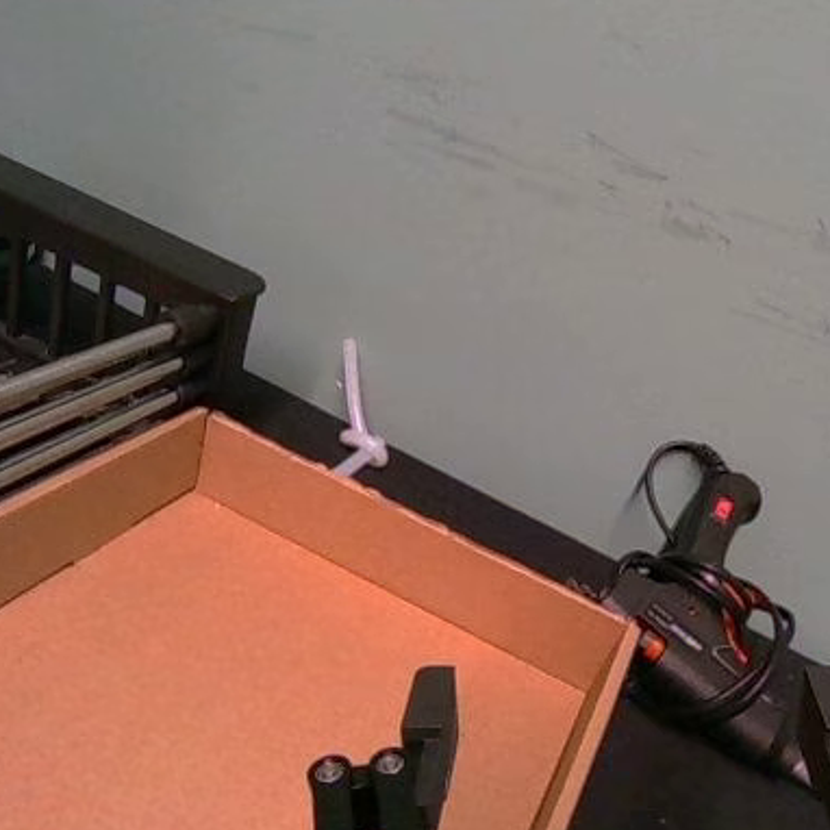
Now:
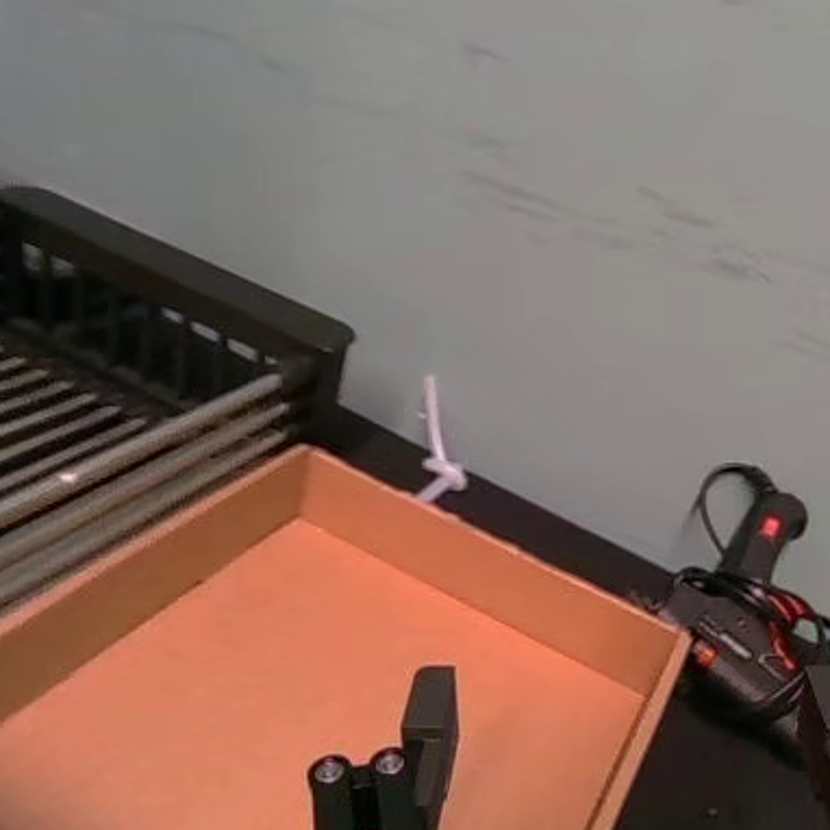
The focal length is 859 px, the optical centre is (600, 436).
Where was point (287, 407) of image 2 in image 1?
[183, 363]
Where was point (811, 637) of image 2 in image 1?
[764, 628]
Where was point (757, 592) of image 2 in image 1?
[709, 578]
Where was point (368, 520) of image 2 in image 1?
[275, 495]
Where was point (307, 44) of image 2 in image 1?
out of view
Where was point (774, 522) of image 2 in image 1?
[726, 504]
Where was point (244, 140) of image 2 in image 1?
[138, 65]
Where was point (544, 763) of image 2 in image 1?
[475, 770]
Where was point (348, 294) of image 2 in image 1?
[257, 246]
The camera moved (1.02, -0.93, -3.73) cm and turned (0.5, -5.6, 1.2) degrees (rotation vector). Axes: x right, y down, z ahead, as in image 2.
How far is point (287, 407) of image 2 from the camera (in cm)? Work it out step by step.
Same point in image 1: (183, 363)
Lens distortion: small
Corrected for the turn = (183, 363) rotated by (-0.5, 5.6, -1.2) degrees = (281, 381)
Parallax in y = 381 - 407 = -26 px
Pixels from centre = 381 - 436 = -55 px
Depth = (focal length × move down - pixels from centre × move ahead) / parallax = (859 × (-0.93) - (-55) × (-3.73)) / (-26) = (-798.87 - 205.15) / (-26) = -1004.02 / (-26) = 38.6 cm
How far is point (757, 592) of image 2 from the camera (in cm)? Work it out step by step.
Same point in image 1: (709, 578)
Lens distortion: small
Corrected for the turn = (709, 578) rotated by (-0.5, 5.6, -1.2) degrees = (799, 585)
Parallax in x = 799 - 757 = 42 px
Pixels from centre = 799 - 600 = 199 px
Depth = (focal length × move right - pixels from centre × move ahead) / parallax = (859 × 1.02 - 199 × (-3.73)) / 42 = (876.18 - (-742.27)) / 42 = 1618.45 / 42 = 38.5 cm
